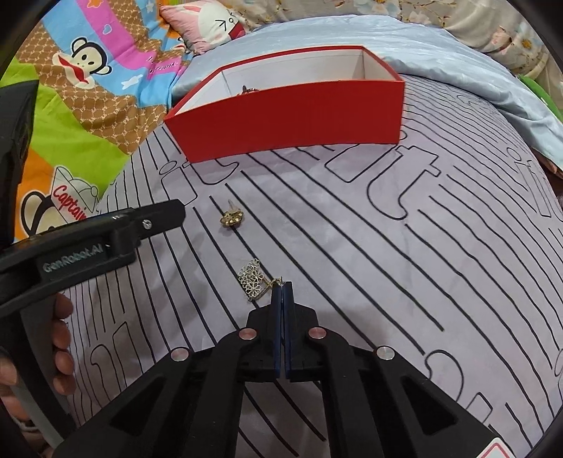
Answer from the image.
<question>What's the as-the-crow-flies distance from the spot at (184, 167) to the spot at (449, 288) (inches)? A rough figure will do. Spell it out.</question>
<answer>Eleven inches</answer>
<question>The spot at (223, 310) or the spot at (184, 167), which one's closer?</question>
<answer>The spot at (223, 310)</answer>
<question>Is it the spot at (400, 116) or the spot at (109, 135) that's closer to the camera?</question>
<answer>The spot at (400, 116)</answer>
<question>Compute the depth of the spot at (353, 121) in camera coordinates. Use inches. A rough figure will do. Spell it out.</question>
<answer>Six inches</answer>
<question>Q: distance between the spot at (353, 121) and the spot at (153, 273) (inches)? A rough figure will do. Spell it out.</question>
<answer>Nine inches</answer>
